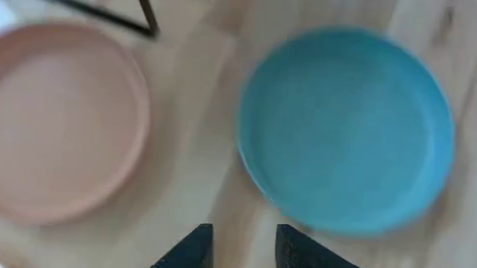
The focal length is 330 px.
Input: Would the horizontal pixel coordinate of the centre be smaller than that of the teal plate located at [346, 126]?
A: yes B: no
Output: A
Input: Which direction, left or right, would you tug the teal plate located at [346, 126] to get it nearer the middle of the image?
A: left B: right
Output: A
